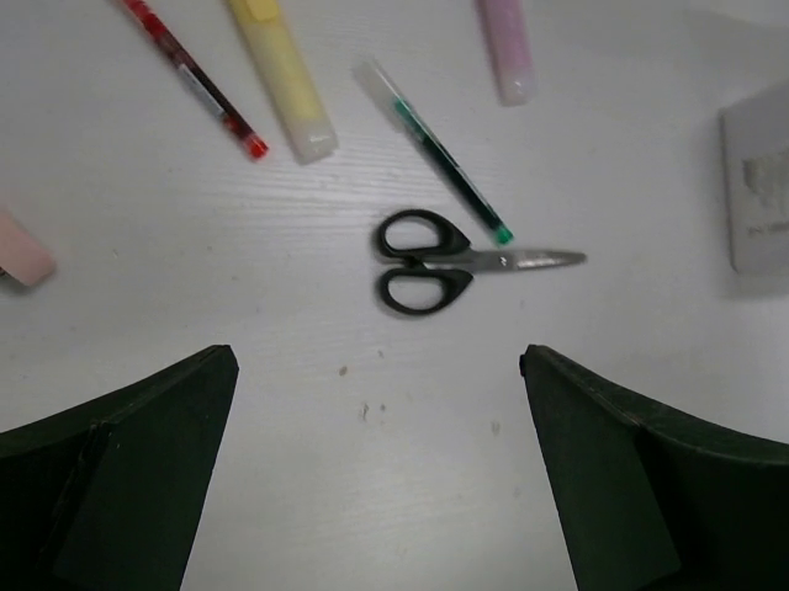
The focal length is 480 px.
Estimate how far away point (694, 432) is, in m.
0.08
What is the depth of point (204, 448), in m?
0.13
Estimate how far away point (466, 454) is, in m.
0.30
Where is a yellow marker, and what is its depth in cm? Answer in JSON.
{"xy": [284, 70], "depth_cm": 26.1}
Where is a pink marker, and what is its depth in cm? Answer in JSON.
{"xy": [522, 67], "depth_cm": 31.9}
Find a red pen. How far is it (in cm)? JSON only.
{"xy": [201, 85], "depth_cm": 24.9}
